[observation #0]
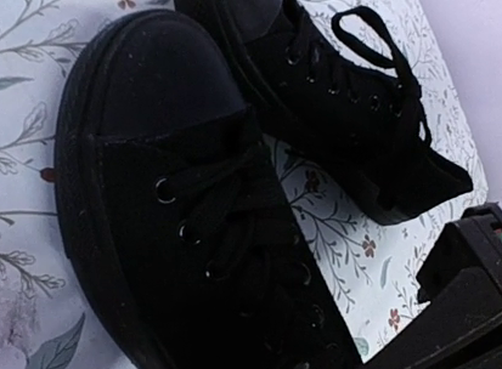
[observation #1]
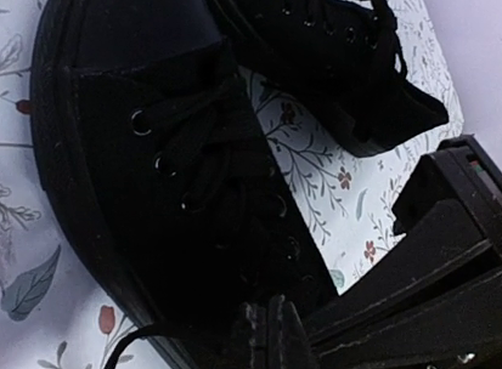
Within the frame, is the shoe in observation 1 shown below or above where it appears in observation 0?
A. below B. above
B.
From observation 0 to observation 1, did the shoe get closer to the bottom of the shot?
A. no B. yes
A.
